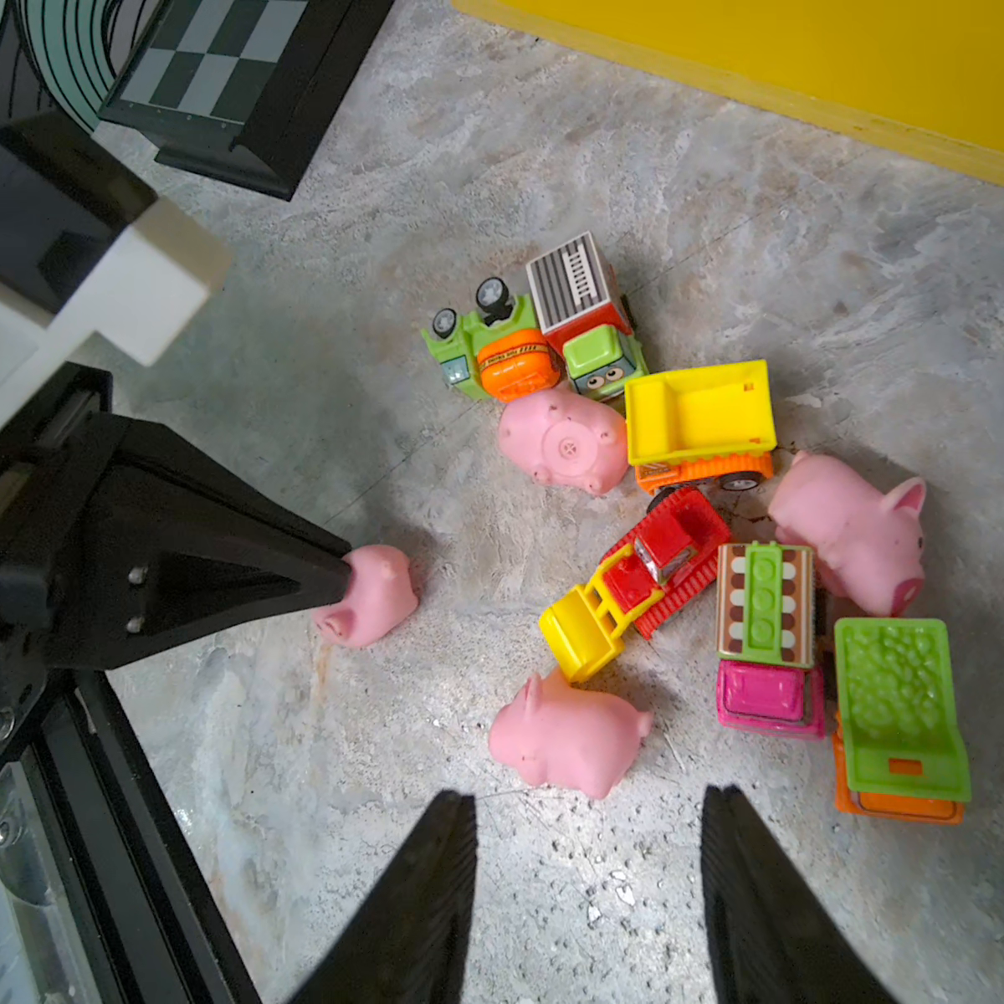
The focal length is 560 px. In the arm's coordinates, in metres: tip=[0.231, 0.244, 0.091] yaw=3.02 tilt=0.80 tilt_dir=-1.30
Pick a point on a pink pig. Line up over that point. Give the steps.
Pink pig: at (565, 734)
Spot straight below the gripper: (683, 744)
Gap right in the picture ≈ -0.029 m
Gap up in the picture ≈ 0.004 m
Picture right, in the arm's axes = (cos(yaw), sin(yaw)) = (cos(3.02), sin(3.02)) = (-0.993, 0.121)
Picture up, in the arm's axes = (-sin(yaw), cos(yaw)) = (-0.121, -0.993)
Move = gap right × picture right + gap up × picture up = -0.029 × (-0.993, 0.121) + 0.004 × (-0.121, -0.993) = (0.028, -0.007) m
Goal = tip + move = (0.231, 0.244) + (0.028, -0.007) = (0.259, 0.237) m
Length of the move = √(0.028² + (-0.007)²) = 0.029 m
Lined up already (within 0.02 m)? 0.029 ≥ 0.02, so no
